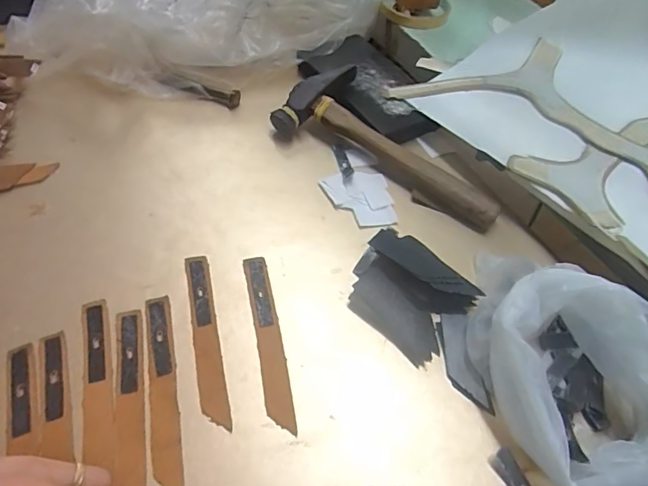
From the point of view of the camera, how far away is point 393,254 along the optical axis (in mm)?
338

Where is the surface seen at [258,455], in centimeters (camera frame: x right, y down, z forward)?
(-3.9, 12.5, 27.0)

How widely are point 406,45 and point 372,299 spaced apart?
333mm

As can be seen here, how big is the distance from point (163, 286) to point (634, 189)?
0.36 meters

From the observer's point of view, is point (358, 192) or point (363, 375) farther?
point (358, 192)

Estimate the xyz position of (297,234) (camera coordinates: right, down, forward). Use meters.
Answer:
(-0.021, -0.007, 0.369)

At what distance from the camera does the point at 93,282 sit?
0.33 m

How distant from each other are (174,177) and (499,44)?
0.34 meters

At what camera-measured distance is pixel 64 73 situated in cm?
45.3

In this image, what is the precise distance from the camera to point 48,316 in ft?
1.02

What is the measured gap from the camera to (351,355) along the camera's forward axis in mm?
313

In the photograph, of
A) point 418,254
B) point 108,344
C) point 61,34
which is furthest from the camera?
point 61,34

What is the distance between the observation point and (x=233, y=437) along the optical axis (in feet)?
0.90

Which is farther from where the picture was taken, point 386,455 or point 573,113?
point 573,113

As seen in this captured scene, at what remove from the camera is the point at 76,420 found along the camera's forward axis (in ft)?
0.89

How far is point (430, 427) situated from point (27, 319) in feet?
0.90

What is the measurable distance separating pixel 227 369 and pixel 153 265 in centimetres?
10.1

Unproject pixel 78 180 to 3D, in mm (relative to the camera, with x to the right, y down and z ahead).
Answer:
(-206, -52, 385)

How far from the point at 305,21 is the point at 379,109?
0.13 m

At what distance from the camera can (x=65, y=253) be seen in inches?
13.69

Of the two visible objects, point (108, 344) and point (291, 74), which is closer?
point (108, 344)

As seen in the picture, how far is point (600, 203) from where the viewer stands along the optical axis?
1.138 feet

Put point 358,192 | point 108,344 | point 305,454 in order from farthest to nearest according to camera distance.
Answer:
point 358,192 > point 108,344 > point 305,454
